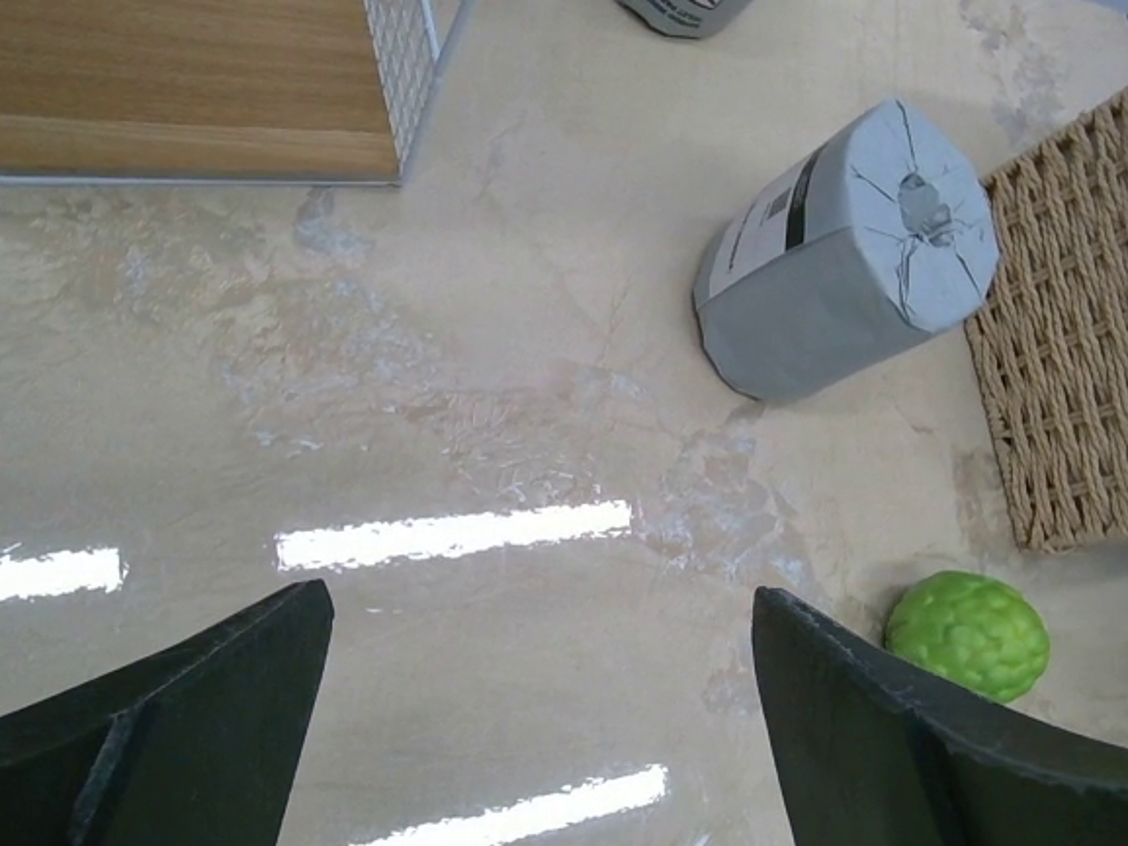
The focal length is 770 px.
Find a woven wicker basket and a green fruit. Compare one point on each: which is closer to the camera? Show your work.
Woven wicker basket: at (1082, 337), depth ≈ 44.3 cm
Green fruit: at (964, 626), depth ≈ 37.8 cm
Depths: 37.8 < 44.3
Closer: green fruit
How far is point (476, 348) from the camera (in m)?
0.358
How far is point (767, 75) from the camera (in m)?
0.485
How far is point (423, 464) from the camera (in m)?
0.336
